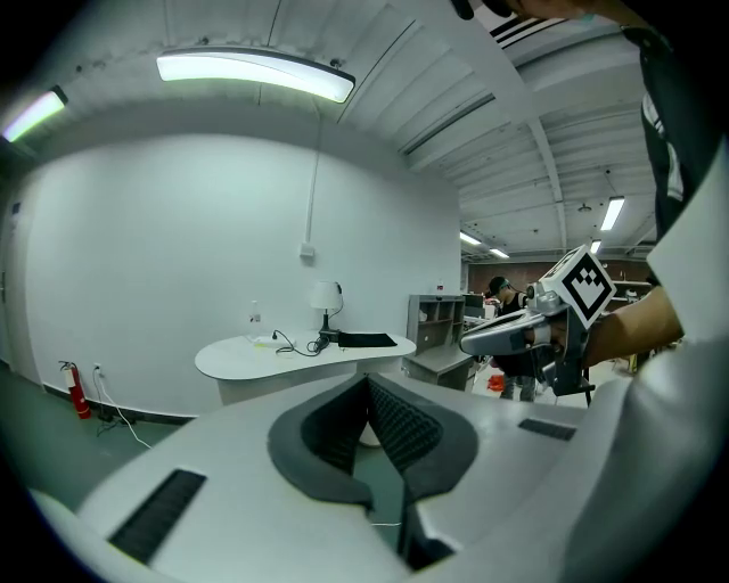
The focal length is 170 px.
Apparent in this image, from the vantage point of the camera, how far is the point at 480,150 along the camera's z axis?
4.310 ft

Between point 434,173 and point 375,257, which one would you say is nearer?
point 375,257

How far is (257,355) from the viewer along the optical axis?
0.72 m

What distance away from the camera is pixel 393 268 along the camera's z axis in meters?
1.56

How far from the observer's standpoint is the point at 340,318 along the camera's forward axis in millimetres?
1327

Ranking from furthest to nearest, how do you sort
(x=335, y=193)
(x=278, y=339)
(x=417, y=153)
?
(x=417, y=153) > (x=335, y=193) > (x=278, y=339)

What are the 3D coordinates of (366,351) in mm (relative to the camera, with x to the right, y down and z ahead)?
(9, 323, 899)

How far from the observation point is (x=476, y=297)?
356.2 centimetres

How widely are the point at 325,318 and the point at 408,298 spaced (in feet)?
2.87

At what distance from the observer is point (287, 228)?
1099 mm

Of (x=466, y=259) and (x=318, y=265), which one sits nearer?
(x=318, y=265)

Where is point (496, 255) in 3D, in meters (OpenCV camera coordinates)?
(4.225, -1.165, 4.679)

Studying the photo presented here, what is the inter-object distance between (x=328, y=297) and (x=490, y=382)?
273.4 cm

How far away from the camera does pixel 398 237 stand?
1.56 metres

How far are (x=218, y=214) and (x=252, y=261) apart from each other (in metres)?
0.40

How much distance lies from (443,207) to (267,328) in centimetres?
226.0

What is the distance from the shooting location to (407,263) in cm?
163.5

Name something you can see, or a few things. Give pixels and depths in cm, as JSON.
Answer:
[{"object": "desk", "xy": [295, 355], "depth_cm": 77.8}]
